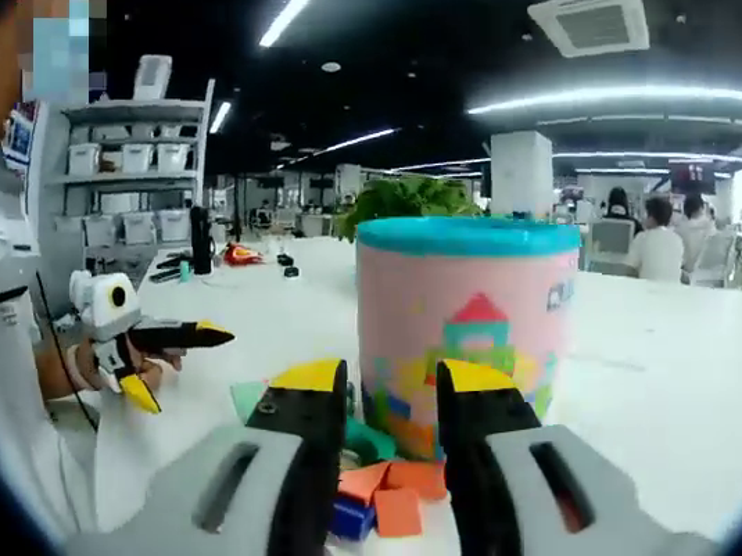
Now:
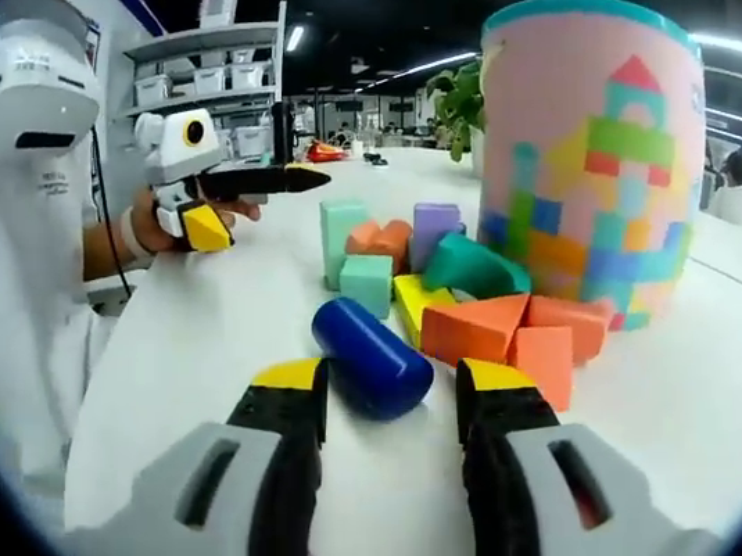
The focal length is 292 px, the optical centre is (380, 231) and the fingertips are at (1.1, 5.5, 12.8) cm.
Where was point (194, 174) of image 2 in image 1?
[123, 331]
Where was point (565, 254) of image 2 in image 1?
[418, 432]
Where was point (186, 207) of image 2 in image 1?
[121, 373]
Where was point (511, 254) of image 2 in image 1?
[381, 424]
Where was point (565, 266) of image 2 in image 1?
[419, 439]
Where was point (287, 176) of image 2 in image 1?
[200, 334]
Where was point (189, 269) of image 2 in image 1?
[130, 416]
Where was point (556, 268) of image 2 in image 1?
[413, 439]
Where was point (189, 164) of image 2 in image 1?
[117, 324]
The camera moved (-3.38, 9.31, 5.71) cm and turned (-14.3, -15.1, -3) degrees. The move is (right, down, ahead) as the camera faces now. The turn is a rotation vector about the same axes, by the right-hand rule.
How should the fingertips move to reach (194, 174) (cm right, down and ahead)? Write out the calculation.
Match in image 1: (123, 331)
Lens distortion: too large to triangulate
Depth ~ 24.5 cm
Right of the camera ~ -18.6 cm
Down from the camera ~ -5.8 cm
From the fingertips = (right, down, depth) - fingertips = (-18.6, -5.8, 24.5) - (1.1, 5.5, 12.8) = (-19.7, -11.3, 11.7) cm
Would the fingertips close on that exact spot? no
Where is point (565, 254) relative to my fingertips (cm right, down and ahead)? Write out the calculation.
Match in image 1: (418, 432)
Lens distortion: too large to triangulate
Depth ~ 14.3 cm
Right of the camera ~ 10.6 cm
Down from the camera ~ 1.3 cm
From the fingertips = (right, down, depth) - fingertips = (10.6, 1.3, 14.3) - (1.1, 5.5, 12.8) = (9.5, -4.2, 1.5) cm
Would the fingertips close on that exact spot? no
